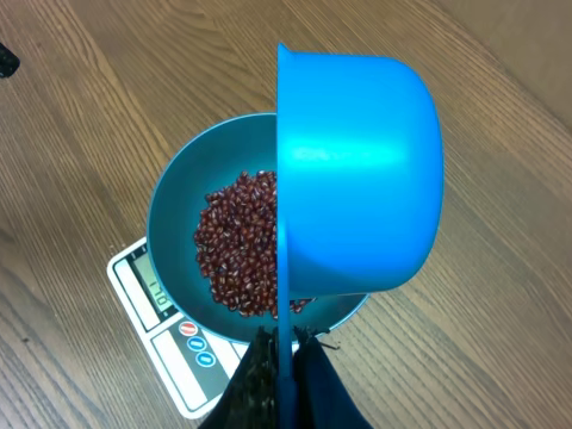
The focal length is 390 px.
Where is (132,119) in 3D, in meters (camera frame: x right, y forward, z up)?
(-0.159, 0.405, 0.099)

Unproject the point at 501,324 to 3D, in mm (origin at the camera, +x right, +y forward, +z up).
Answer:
(198, 348, -101)

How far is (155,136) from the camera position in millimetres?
399

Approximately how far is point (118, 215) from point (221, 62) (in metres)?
0.20

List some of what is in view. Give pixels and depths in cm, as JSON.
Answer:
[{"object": "small blue scoop", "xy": [359, 179], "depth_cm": 8.7}]

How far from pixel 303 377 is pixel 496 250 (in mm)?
362

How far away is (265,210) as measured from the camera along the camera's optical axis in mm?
313

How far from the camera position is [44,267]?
0.35 meters

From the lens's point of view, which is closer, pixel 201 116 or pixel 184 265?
pixel 184 265

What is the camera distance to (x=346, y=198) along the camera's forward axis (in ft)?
0.28

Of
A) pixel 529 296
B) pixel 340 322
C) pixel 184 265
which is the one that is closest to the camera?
pixel 340 322

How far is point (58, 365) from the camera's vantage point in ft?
1.08

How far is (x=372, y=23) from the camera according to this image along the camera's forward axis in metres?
0.46

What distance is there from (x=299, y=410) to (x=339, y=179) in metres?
0.05

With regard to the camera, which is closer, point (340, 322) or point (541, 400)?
point (340, 322)

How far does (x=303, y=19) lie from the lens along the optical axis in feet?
1.49

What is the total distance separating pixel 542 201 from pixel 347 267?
0.39m

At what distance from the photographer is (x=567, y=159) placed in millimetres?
406
